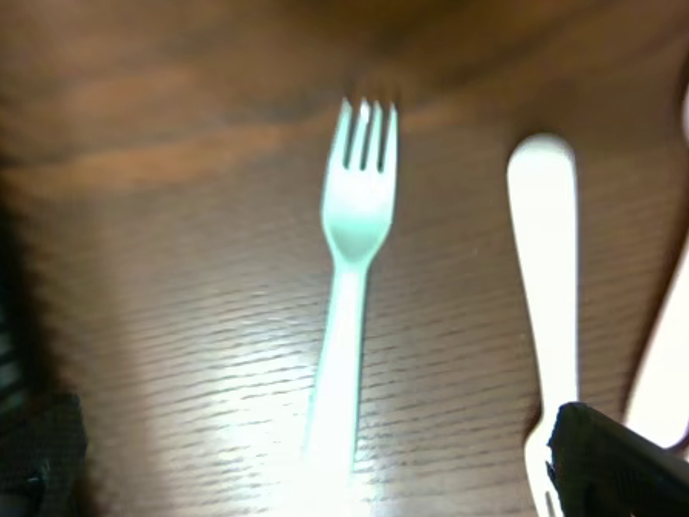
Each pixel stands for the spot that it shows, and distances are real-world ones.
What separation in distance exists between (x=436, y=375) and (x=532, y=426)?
4.4cm

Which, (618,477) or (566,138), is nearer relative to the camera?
(618,477)

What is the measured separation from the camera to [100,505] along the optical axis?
0.742 feet

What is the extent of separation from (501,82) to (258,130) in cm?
8.9

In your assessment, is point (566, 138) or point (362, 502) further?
point (362, 502)

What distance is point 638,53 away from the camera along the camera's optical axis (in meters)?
0.174

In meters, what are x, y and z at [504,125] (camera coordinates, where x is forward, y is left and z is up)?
(0.182, -0.057, 0.047)

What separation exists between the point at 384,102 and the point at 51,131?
0.130 meters

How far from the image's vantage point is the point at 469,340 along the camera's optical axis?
20.0 cm

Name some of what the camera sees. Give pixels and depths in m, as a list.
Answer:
- fork [355, 241]: 0.192 m

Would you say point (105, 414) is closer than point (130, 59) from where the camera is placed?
No

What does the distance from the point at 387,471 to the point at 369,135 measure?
139 mm

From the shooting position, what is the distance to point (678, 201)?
18.5 cm

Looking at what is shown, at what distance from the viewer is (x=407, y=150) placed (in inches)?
7.28

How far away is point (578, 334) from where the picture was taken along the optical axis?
197 mm

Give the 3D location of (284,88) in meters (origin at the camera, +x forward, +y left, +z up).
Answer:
(0.181, 0.022, 0.062)

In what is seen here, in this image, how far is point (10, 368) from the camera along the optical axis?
19.0 cm

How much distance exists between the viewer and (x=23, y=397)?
19.6 centimetres
